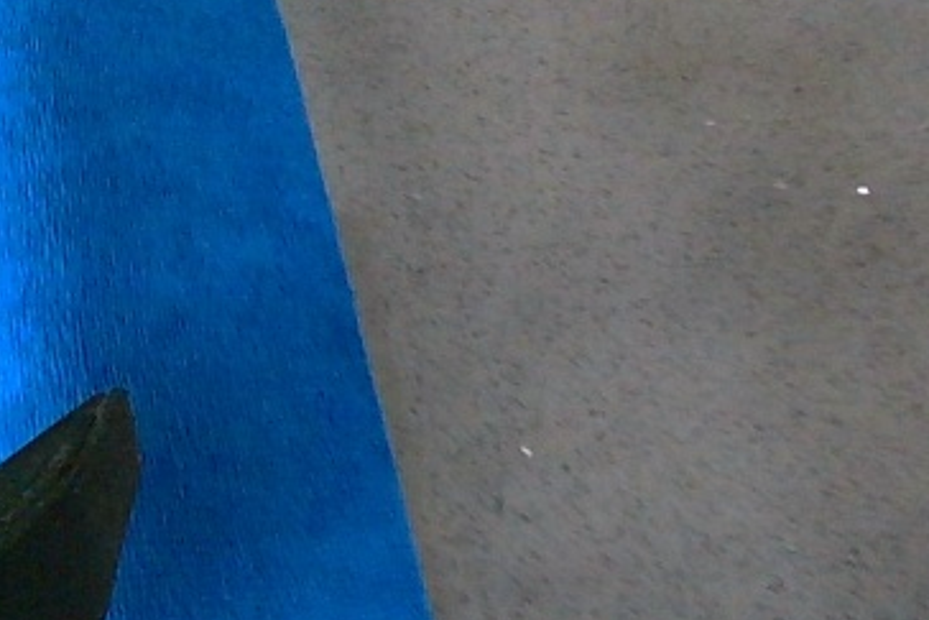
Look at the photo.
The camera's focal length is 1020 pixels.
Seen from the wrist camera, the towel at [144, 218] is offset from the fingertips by 9 centimeters to the left.
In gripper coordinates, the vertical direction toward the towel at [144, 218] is down.
